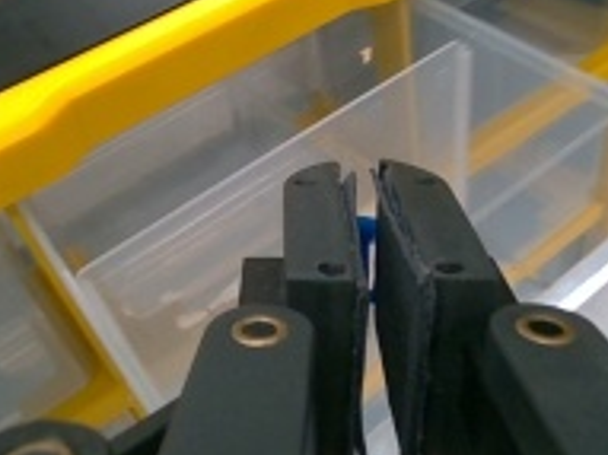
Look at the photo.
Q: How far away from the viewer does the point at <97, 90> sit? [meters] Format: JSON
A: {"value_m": 0.150}
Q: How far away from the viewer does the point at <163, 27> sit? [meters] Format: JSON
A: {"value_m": 0.158}
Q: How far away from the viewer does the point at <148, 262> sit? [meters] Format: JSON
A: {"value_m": 0.156}
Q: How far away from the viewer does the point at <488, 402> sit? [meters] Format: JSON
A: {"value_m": 0.077}
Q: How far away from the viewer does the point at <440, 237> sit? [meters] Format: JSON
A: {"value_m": 0.088}
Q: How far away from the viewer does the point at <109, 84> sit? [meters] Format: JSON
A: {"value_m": 0.150}
